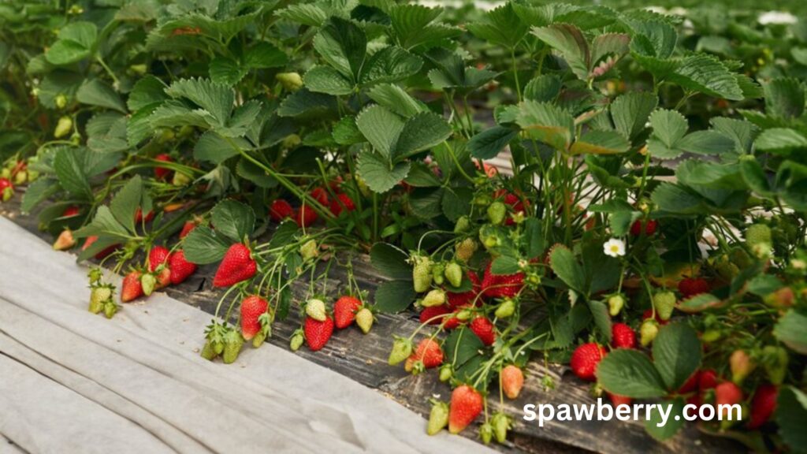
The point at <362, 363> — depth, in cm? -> In this image, the depth of the point at <362, 363> is roughly 128.6 cm.
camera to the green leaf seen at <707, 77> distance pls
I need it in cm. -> The distance between the lens and the green leaf seen at <707, 77> is 122.9 cm.
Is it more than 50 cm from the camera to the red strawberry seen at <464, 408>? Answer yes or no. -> Yes.
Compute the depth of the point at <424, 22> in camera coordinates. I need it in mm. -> The distance from the camera to the point at <424, 22> is 1337 mm.
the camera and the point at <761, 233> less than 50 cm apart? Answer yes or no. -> No.
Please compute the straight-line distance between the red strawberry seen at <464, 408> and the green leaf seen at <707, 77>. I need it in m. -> As the crow flies, the red strawberry seen at <464, 408> to the green leaf seen at <707, 77> is 0.408 m.
